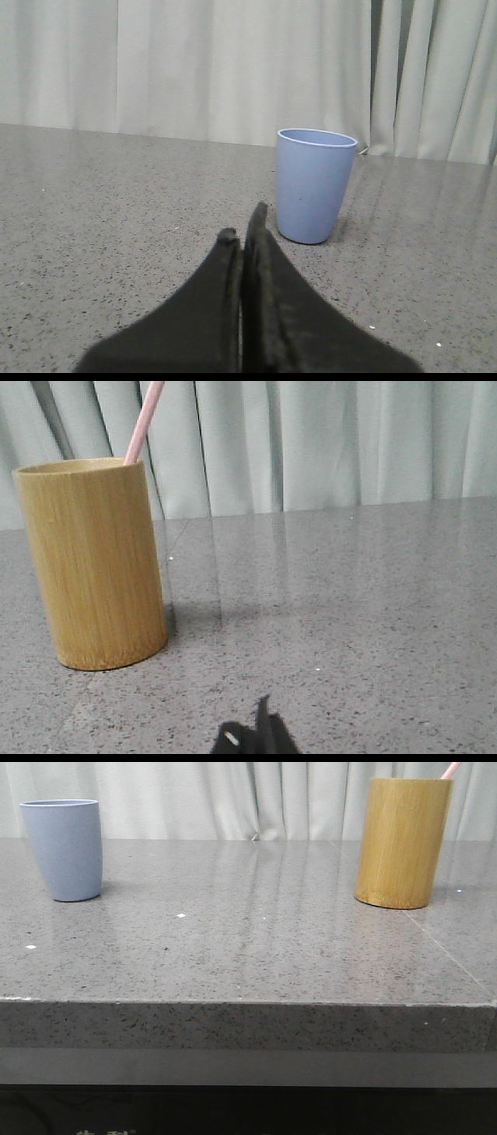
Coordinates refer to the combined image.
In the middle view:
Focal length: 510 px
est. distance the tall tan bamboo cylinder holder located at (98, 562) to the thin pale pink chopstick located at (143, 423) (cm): 9.0
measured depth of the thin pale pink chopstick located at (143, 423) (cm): 31.9
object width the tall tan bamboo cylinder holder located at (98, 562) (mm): 77
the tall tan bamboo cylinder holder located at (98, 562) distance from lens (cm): 31.9
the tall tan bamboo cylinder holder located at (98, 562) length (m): 0.149
